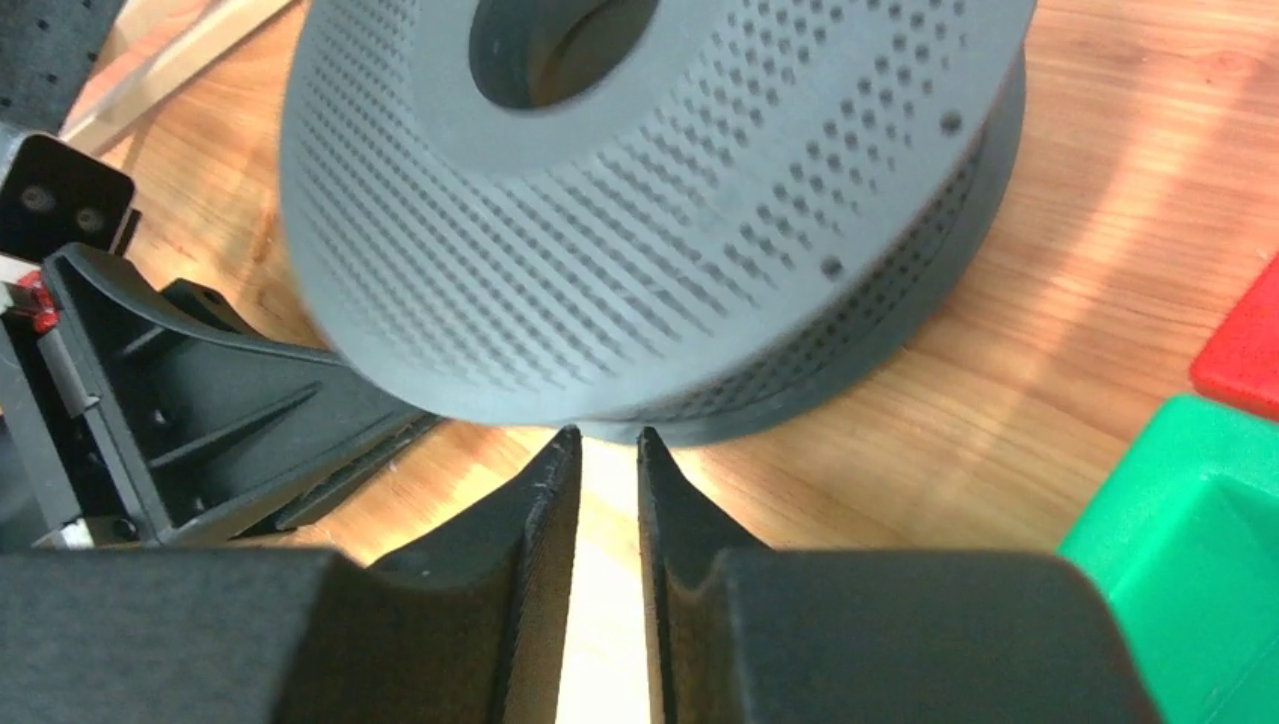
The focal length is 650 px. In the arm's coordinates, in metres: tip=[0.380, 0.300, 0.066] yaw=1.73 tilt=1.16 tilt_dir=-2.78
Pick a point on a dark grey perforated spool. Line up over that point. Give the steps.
Dark grey perforated spool: pixel (650, 252)
Spot straight below the gripper: (607, 443)
Gap right in the picture ≈ 0.020 m
Gap up in the picture ≈ 0.035 m
Picture right, in the arm's axes = (cos(yaw), sin(yaw)) = (cos(1.73), sin(1.73)) = (-0.159, 0.987)
Picture up, in the arm's axes = (-sin(yaw), cos(yaw)) = (-0.987, -0.159)
Move = gap right × picture right + gap up × picture up = 0.020 × (-0.159, 0.987) + 0.035 × (-0.987, -0.159) = (-0.038, 0.014) m
Goal = tip + move = (0.380, 0.300) + (-0.038, 0.014) = (0.342, 0.314) m
Distance to move = √((-0.038)² + 0.014²) = 0.040 m
Lined up to begin with (within 0.02 m)? 0.040 ≥ 0.02, so no
